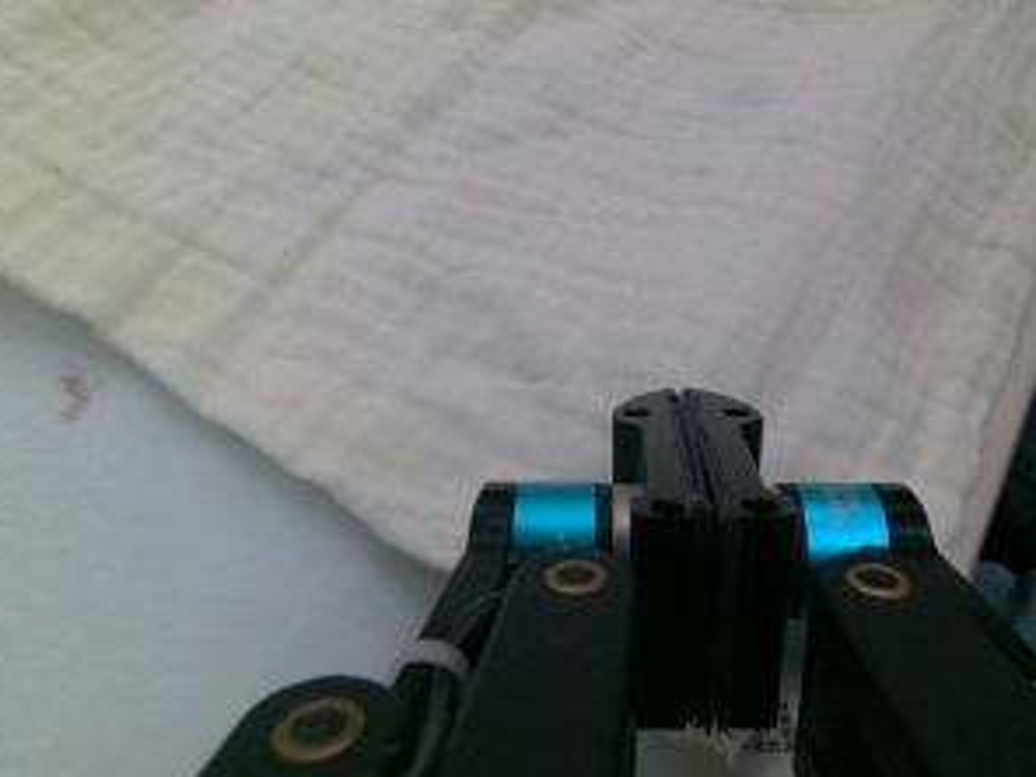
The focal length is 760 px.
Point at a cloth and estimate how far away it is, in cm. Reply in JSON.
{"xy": [432, 218], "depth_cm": 15.9}
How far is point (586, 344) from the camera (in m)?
0.136
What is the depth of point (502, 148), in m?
0.171
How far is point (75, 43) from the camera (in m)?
0.186
